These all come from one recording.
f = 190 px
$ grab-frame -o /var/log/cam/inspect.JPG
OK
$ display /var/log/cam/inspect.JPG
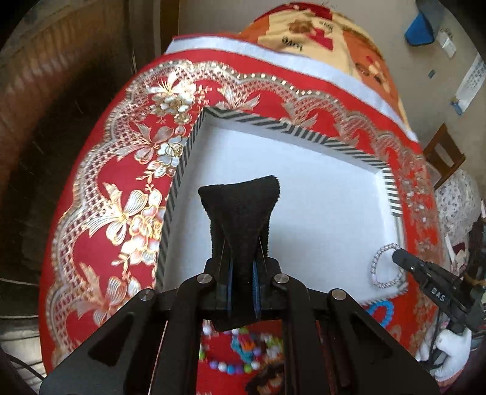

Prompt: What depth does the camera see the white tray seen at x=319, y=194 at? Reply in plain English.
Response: I'd estimate 24.0 cm.

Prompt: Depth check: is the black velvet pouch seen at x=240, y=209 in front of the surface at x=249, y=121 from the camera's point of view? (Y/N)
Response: Y

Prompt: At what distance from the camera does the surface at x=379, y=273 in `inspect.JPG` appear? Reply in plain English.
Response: Close to 20.9 cm.

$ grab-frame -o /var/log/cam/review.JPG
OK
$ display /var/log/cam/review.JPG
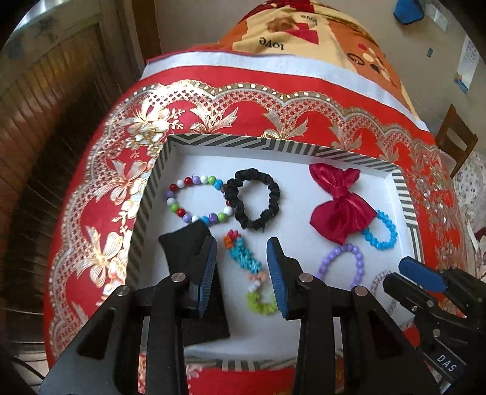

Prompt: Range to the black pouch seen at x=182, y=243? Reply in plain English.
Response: Depth: 14.4 cm.

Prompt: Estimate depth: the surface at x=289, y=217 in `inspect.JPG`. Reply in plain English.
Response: It's about 21.8 cm away.

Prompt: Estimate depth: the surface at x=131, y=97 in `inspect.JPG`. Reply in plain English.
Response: It's about 24.5 cm away.

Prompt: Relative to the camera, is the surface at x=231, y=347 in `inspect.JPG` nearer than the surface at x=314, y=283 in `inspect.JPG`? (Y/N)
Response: Y

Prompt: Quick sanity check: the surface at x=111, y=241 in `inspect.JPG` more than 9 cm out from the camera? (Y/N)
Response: Y

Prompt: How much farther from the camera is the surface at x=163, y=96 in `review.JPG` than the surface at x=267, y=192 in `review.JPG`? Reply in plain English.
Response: The surface at x=163, y=96 in `review.JPG` is farther by 4.8 cm.

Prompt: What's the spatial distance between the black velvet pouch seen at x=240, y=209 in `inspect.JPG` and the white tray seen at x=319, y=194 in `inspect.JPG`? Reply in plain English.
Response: Estimated: 16.5 cm.

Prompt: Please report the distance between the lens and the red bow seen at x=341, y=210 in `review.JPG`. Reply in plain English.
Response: It's roughly 18.5 cm from the lens.

